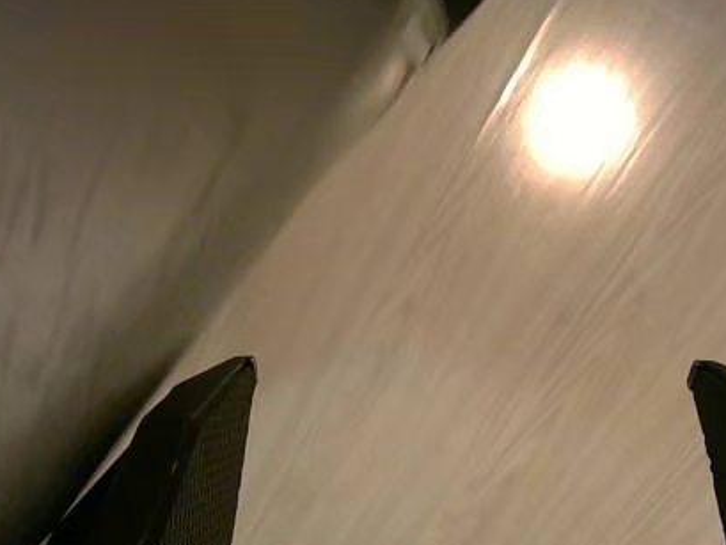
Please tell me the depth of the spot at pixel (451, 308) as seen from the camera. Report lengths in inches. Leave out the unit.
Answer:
26.6
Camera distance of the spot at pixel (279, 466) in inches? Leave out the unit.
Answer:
30.8
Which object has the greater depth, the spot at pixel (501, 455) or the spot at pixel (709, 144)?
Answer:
spot at pixel (501, 455)
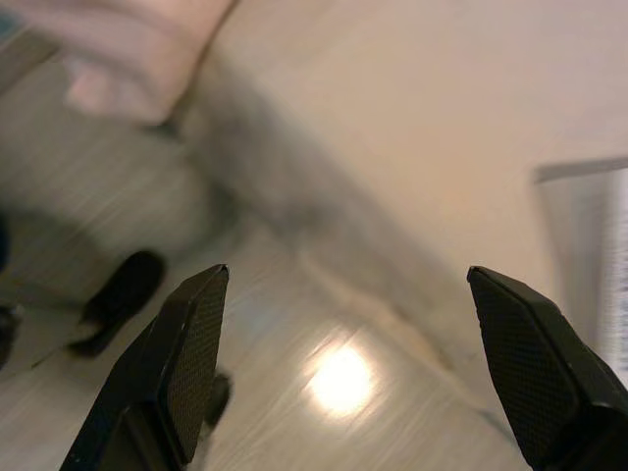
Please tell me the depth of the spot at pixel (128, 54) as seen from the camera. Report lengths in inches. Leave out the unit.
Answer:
9.8
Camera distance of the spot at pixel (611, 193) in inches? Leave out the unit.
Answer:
9.4
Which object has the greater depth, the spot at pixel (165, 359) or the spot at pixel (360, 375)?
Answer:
spot at pixel (360, 375)
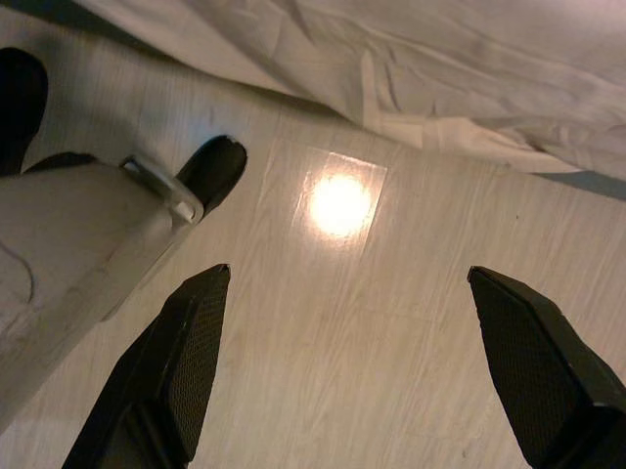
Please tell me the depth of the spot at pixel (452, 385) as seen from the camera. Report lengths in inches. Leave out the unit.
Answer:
30.6
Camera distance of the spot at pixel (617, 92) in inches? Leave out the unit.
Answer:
9.3
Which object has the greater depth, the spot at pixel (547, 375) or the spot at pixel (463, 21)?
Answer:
spot at pixel (463, 21)
